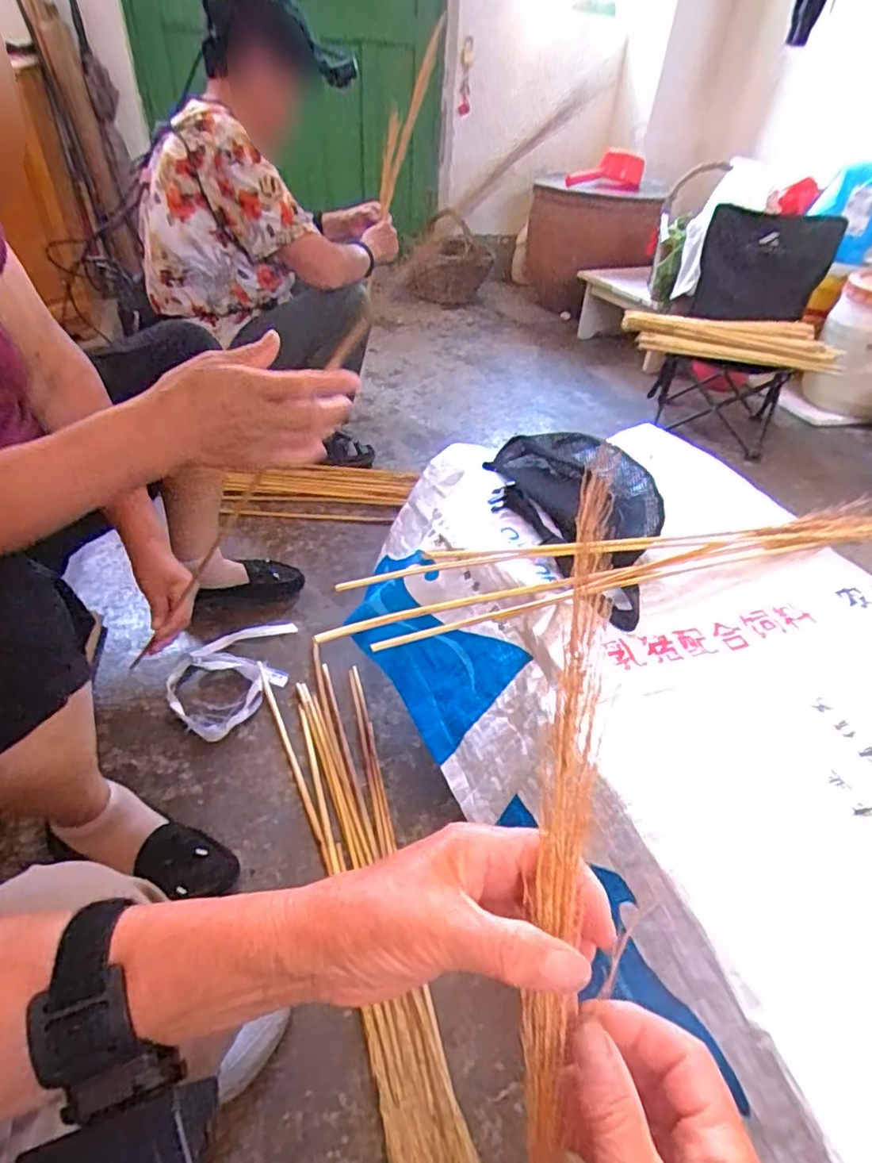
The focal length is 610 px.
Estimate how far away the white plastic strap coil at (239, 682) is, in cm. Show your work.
Endpoints: (177, 718), (296, 625)
Real span ~ 25.1 cm
Apparent span = sqrt((296 - 177)**2 + (718 - 625)**2) = 151 px
Depth = focal length * real span / apparent span = 610 * 25.1 / 151 = 101.4 cm
